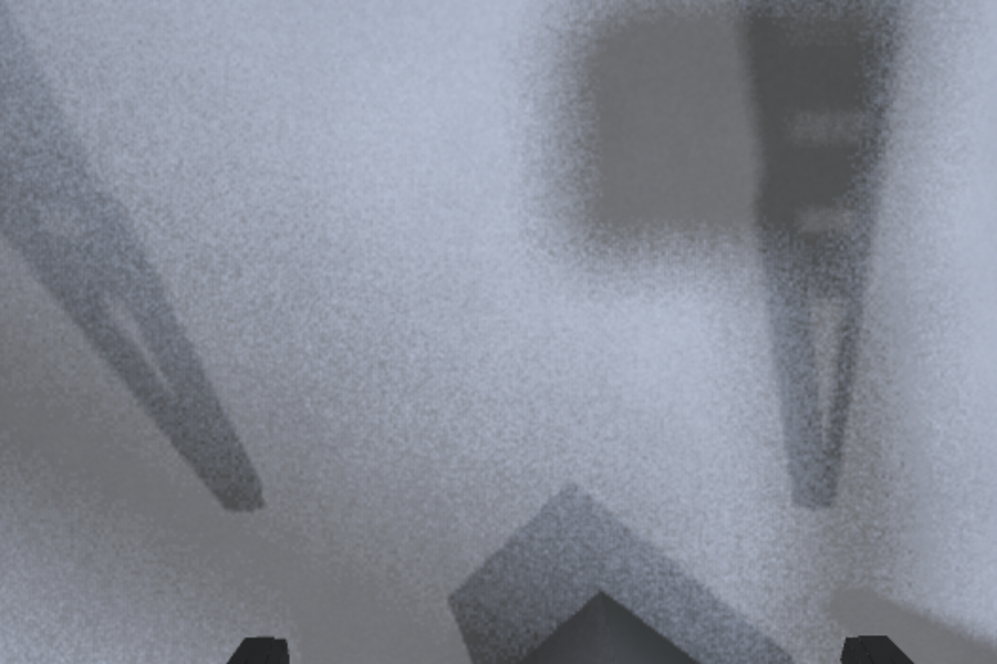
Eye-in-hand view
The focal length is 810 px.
fingertip-to-spot at (729, 403) distance = 3.9 centimetres
fingertip plane to the spot at (986, 502) = 1.3 centimetres
fingertips to the spot at (657, 600) = 2.0 centimetres
the spot at (986, 502) L/R of the fingertips = right
